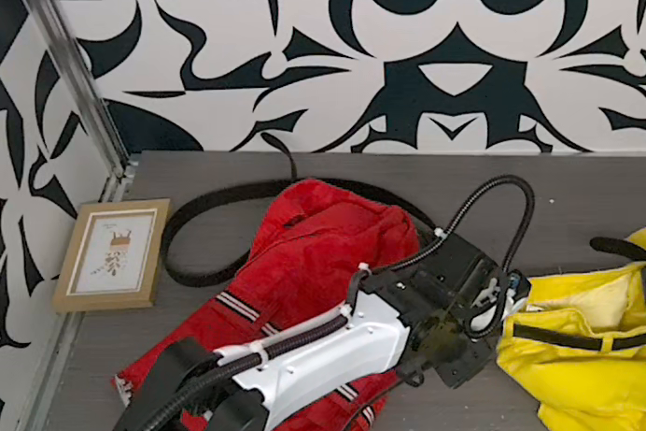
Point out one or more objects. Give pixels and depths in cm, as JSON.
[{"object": "wooden framed picture", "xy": [115, 254], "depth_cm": 108.0}]
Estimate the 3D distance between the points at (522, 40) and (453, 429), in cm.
59.1
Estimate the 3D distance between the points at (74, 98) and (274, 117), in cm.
31.4
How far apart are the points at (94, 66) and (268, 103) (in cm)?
27.1
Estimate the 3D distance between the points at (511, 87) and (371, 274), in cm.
58.0
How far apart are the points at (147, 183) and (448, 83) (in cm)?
53.3
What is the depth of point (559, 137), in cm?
124.5
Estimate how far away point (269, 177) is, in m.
1.175
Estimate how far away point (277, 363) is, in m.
0.525
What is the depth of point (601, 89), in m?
1.171
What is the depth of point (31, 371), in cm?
102.3
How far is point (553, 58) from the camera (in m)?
1.118
